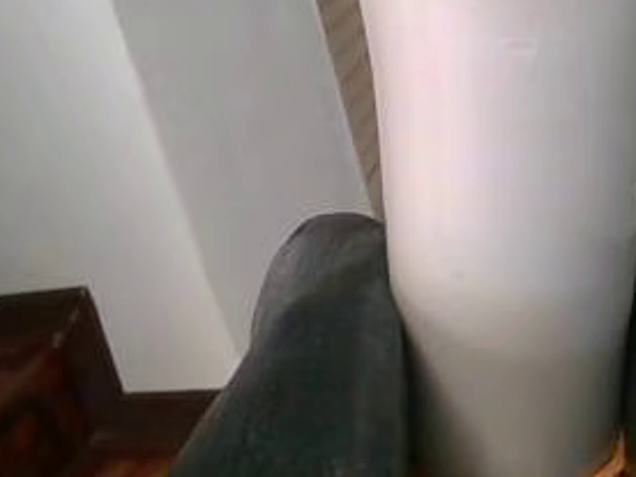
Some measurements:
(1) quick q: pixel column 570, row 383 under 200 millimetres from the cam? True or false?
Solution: True.
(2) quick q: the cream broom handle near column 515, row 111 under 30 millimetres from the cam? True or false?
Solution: False.
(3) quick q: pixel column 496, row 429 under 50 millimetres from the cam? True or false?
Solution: False.
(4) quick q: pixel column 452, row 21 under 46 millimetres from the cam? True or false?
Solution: False.
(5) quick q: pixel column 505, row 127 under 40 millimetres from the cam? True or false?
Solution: False.
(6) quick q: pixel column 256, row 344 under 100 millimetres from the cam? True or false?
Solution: True.
